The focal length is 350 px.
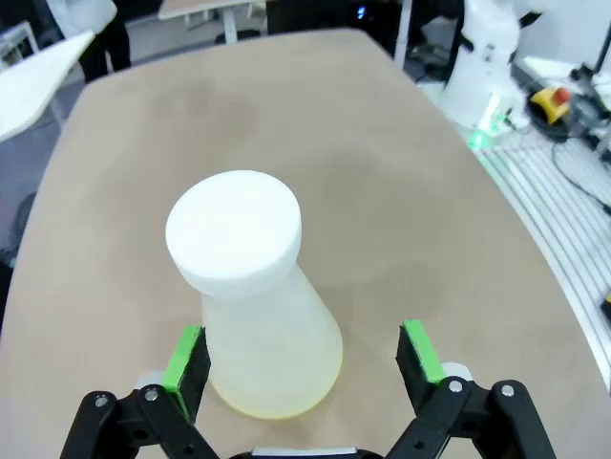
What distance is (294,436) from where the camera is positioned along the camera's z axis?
0.222 metres

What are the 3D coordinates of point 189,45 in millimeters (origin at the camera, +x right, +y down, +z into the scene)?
(-1020, -1692, 2660)

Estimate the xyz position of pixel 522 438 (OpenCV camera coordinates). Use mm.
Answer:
(59, 54, 68)

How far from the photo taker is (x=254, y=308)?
0.133m

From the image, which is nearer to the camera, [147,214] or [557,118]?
[147,214]

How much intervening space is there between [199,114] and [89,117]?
0.731 ft

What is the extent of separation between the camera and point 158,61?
601 millimetres

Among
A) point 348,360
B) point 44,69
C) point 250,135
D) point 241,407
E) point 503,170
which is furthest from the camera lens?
point 44,69

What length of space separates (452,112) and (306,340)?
637 mm

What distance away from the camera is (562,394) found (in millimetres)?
220

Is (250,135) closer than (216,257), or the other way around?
(216,257)

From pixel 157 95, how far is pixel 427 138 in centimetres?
43.0

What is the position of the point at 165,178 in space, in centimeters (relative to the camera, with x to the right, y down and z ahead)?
(-16.4, -6.7, 38.5)

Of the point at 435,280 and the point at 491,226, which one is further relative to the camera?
the point at 491,226

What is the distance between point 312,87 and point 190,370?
471mm

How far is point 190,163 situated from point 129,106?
0.725ft

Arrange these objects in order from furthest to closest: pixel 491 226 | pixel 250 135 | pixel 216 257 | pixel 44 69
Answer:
pixel 44 69 → pixel 250 135 → pixel 491 226 → pixel 216 257

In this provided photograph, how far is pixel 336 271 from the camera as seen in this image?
1.002 ft

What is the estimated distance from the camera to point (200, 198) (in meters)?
0.130

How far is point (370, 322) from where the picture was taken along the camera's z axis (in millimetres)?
275

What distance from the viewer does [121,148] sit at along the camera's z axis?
428 mm

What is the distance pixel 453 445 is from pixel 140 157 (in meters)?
0.464

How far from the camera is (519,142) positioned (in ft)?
2.039
